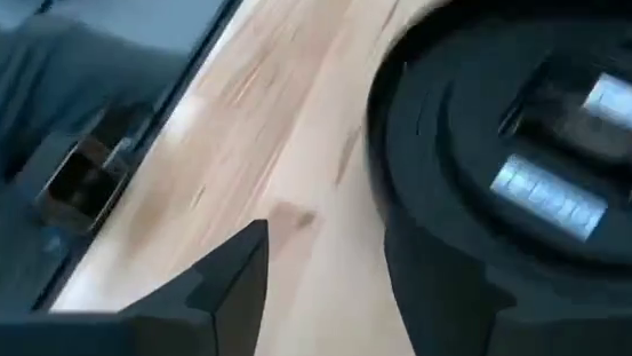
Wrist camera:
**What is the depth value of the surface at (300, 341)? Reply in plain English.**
The surface at (300, 341) sits 171mm from the camera.

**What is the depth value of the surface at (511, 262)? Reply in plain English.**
The surface at (511, 262) sits 155mm from the camera.

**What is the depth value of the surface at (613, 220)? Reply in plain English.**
The surface at (613, 220) sits 153mm from the camera.

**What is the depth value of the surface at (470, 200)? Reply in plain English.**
The surface at (470, 200) sits 167mm from the camera.

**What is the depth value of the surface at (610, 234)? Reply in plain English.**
The surface at (610, 234) sits 151mm from the camera.

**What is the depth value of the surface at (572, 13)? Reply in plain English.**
The surface at (572, 13) sits 199mm from the camera.

